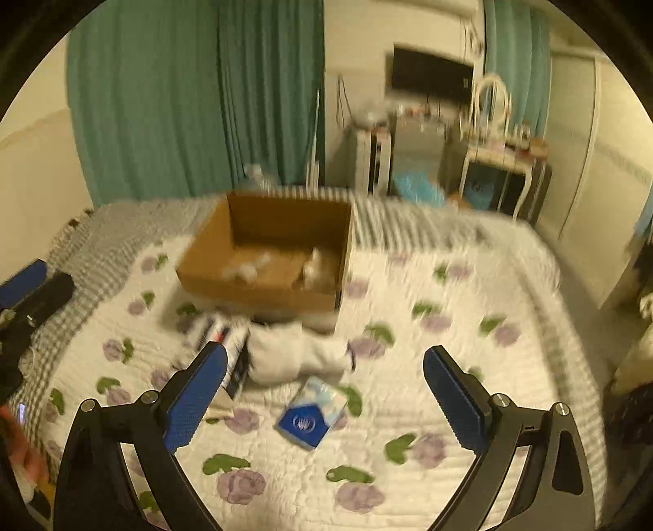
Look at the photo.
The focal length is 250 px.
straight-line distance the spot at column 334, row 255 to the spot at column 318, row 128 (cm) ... 194.7
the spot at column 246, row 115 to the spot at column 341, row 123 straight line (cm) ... 85.1
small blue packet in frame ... True.
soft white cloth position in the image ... column 297, row 353
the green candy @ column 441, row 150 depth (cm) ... No green candy in this image.
